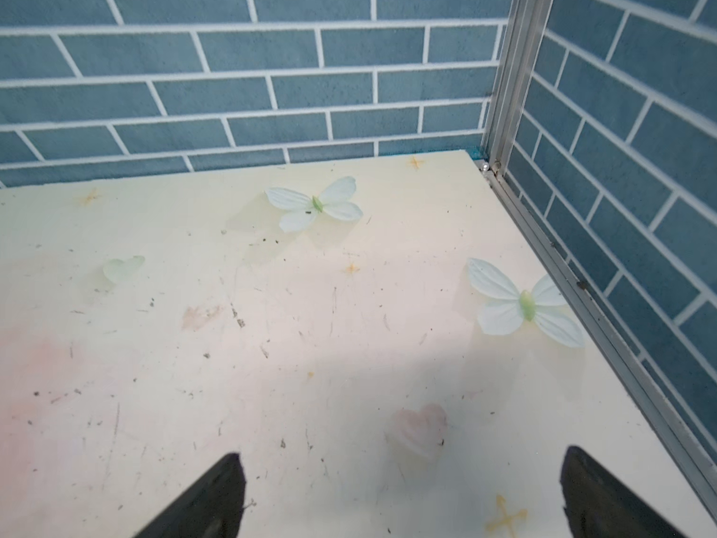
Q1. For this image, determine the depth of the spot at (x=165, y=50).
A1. 36.0 cm or so.

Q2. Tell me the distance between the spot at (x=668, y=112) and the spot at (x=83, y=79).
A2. Straight line: 54.7 cm.

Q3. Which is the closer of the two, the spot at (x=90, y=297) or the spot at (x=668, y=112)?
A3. The spot at (x=668, y=112) is closer to the camera.

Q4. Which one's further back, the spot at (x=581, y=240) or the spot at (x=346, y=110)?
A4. It would be the spot at (x=346, y=110).

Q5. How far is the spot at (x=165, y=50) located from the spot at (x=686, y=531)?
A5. About 55.6 cm.

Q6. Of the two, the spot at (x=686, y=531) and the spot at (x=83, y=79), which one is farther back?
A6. The spot at (x=83, y=79) is further away.

